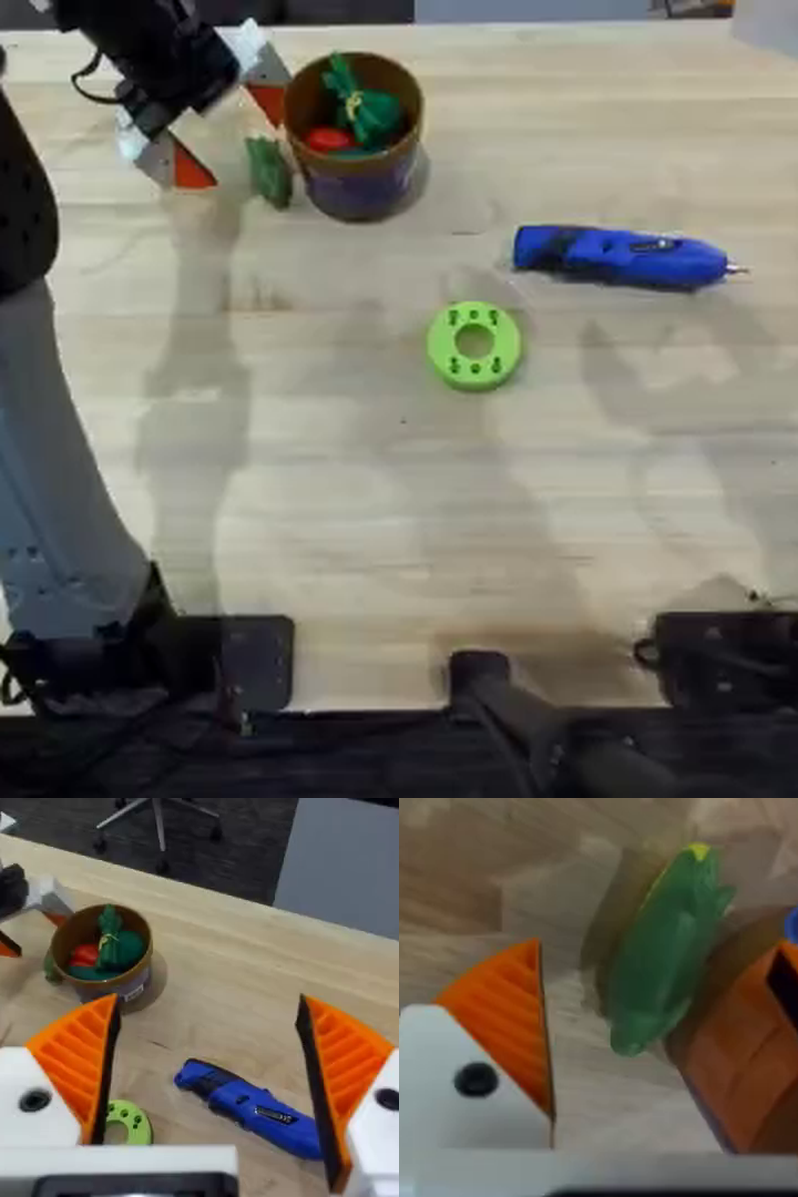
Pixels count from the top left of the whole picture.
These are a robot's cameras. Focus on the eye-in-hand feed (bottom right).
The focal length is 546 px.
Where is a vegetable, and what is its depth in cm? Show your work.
Position in the image: (662, 962)
Edge pixels: (621, 1055), (706, 845)
Size in the image = sqrt((706 - 621)^2 + (1055 - 845)^2) = 227 px
True size ≈ 9.3 cm
Distance from the camera = focal length * true size / size in the image = 546 * 9.3 / 227 = 22.4 cm
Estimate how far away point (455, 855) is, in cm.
18.5
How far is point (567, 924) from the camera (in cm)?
22.0
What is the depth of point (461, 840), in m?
0.183
